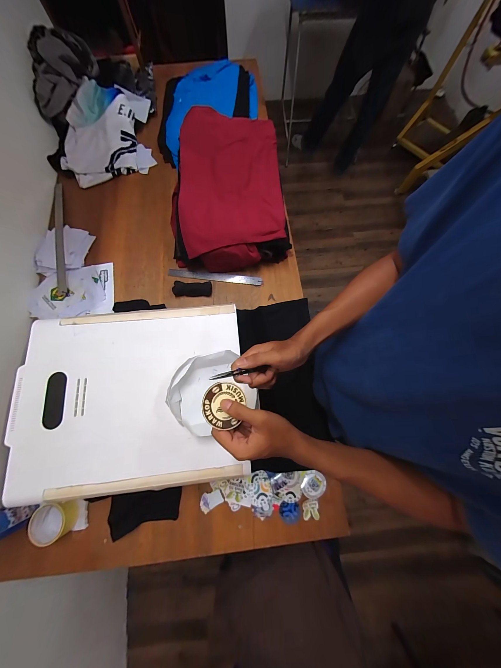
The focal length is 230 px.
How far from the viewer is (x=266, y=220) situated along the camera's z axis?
2.470 feet

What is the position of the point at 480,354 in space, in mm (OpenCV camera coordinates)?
(216, 19, 215)

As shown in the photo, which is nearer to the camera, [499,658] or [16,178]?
[16,178]

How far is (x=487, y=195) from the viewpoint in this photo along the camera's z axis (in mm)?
227

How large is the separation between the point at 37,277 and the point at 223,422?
89.4 cm

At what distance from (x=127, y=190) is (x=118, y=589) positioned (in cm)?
193.7

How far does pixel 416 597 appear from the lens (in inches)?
45.83

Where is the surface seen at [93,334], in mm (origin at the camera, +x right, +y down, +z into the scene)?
(-379, 0, 554)

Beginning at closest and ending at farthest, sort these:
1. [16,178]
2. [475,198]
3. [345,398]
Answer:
[475,198]
[345,398]
[16,178]

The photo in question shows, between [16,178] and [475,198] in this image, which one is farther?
[16,178]

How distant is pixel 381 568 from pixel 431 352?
167.3cm

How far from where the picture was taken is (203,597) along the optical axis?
1.205m

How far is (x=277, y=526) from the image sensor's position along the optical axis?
59.5cm

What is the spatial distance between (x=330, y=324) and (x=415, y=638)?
1662 millimetres

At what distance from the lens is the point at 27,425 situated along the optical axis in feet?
1.626

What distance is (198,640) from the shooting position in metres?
1.145

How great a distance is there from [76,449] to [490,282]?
2.356 ft

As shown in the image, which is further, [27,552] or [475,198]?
[27,552]

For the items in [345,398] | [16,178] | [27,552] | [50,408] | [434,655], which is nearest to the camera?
[345,398]

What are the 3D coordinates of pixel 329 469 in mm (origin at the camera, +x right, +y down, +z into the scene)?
(112, 192, 325)

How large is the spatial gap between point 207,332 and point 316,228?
5.403ft

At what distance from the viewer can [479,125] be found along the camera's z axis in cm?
156.4

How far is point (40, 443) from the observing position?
0.490 m
